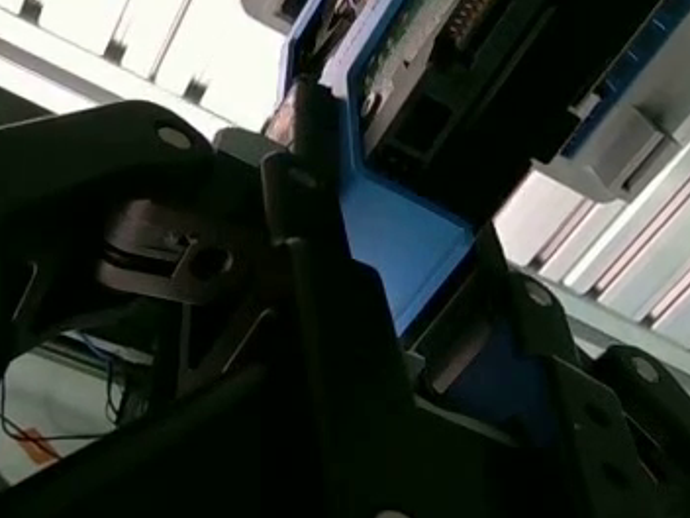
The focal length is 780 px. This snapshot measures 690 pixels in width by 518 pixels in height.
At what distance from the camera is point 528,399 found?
101 millimetres

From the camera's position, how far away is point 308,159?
122mm

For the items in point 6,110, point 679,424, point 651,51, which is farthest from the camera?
point 6,110

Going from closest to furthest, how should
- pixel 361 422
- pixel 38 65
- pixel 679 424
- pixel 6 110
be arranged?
pixel 361 422
pixel 679 424
pixel 38 65
pixel 6 110

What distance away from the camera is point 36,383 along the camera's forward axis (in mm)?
1331

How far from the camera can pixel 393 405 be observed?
82 mm

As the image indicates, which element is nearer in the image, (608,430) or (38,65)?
(608,430)

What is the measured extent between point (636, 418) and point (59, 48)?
1.009 feet

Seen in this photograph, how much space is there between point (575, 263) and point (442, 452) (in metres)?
0.35

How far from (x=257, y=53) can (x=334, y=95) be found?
0.663ft

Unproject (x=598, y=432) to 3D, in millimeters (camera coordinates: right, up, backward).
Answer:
(30, -20, -93)

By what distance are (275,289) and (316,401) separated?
0.02 m

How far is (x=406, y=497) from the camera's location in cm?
7.3

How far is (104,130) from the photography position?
10.1 centimetres

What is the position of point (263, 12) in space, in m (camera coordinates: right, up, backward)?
(-0.035, 0.105, -0.326)

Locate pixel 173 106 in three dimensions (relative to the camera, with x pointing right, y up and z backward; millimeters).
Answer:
(-81, 72, -360)

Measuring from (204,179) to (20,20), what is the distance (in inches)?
10.81

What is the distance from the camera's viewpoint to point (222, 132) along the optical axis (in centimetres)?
12.3

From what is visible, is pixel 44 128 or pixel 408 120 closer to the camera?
pixel 44 128

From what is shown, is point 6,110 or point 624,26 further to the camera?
point 6,110

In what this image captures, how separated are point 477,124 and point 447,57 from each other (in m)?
0.01

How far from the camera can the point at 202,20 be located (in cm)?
33.7

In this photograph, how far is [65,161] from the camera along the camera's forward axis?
0.09m
